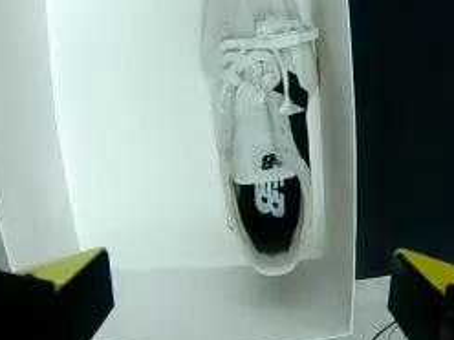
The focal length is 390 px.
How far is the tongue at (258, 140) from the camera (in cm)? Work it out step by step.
Real size ≈ 7.4 cm
Edges: (251, 92), (264, 181)
Size in pixels = √((264 - 251)² + (181 - 92)²) = 90 px
Distance from the camera = focal length × real size / size in pixels = 390 × 7.4 / 90 = 32.1 cm
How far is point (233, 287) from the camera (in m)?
0.39
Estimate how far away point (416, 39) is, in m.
0.39
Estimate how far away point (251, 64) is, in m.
0.32
